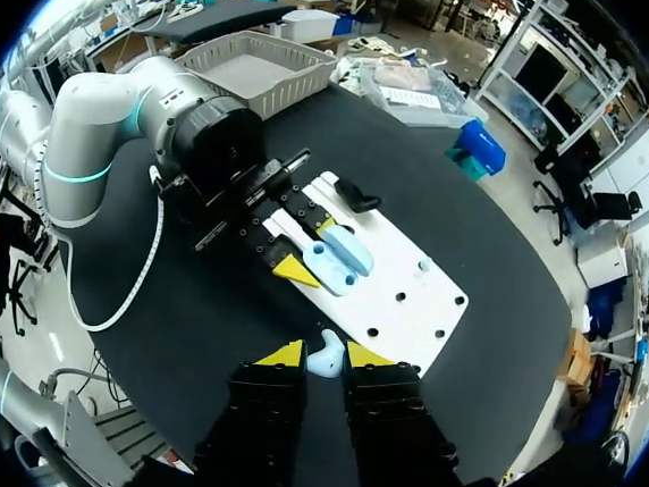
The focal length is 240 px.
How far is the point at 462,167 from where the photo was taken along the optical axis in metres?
1.16

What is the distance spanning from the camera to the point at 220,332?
0.27m

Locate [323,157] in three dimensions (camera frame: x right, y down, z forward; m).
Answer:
(-0.001, -0.144, 0.382)

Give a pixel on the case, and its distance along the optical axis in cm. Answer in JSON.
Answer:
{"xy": [338, 255], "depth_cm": 18.4}

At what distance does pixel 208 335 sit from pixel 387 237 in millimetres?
275

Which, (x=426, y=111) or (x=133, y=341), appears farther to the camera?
(x=426, y=111)

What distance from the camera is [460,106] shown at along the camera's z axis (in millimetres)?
636

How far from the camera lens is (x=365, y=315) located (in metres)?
0.29

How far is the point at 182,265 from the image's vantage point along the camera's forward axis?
0.29 metres

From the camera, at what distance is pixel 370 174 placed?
0.38 metres

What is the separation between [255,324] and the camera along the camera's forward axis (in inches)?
10.82

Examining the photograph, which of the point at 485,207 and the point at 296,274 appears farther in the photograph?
the point at 485,207

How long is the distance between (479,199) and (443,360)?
12.55 inches

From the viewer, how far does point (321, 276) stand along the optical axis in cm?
17.9

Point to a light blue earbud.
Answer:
[325,361]

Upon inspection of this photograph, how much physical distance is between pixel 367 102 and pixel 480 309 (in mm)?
472

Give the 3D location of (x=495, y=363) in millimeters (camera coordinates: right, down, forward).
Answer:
(286, 198, 287)

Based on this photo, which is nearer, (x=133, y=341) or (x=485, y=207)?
(x=133, y=341)

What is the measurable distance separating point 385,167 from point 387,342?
283mm
